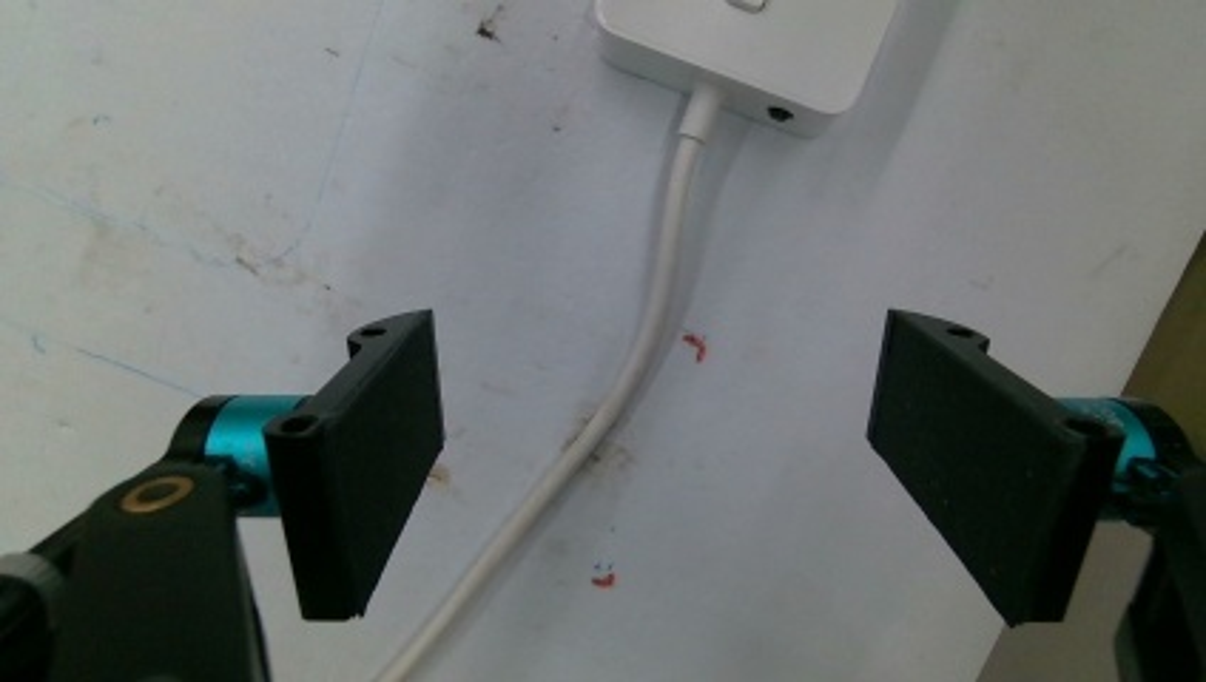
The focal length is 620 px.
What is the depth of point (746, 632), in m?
0.234
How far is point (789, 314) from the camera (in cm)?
22.1
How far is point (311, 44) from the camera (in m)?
0.224
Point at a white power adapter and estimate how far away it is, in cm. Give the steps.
Pixel: (786, 52)
Endpoints: (624, 68), (868, 68)
Apparent size = 868 - 624 = 244 px
Actual size: about 7.7 cm
Depth = focal length * actual size / apparent size = 620 * 7.7 / 244 = 19.6 cm
